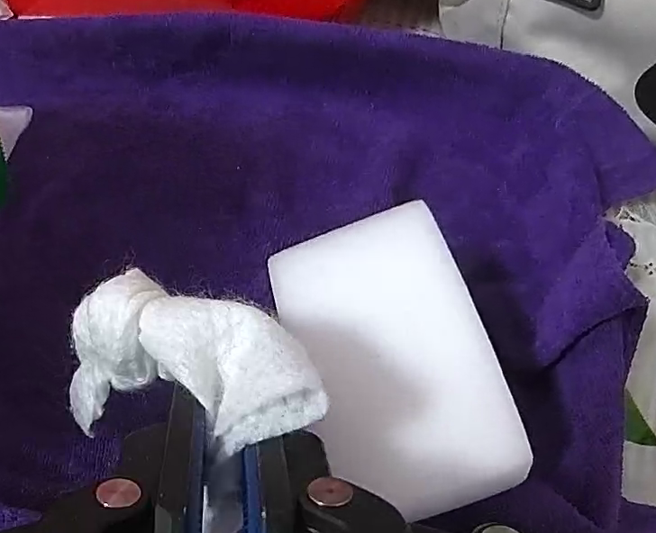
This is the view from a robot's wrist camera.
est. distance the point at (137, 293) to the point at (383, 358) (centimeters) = 6.0
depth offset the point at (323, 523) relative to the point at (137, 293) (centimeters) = -4.7
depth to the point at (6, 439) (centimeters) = 15.3
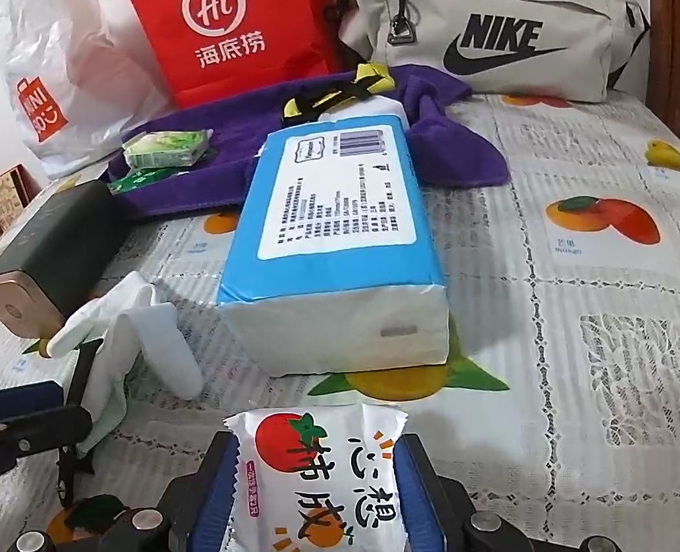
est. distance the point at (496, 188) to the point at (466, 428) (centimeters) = 18.3
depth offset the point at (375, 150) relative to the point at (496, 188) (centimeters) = -6.1
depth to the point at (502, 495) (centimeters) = 12.7
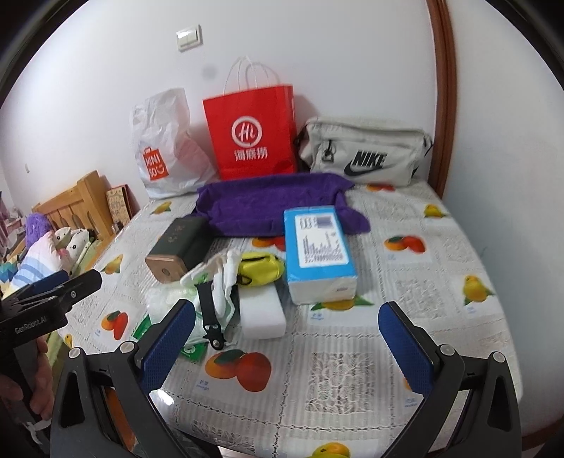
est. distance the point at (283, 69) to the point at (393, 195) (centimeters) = 48.3
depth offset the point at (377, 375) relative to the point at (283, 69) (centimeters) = -29.7
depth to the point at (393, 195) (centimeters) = 50.7
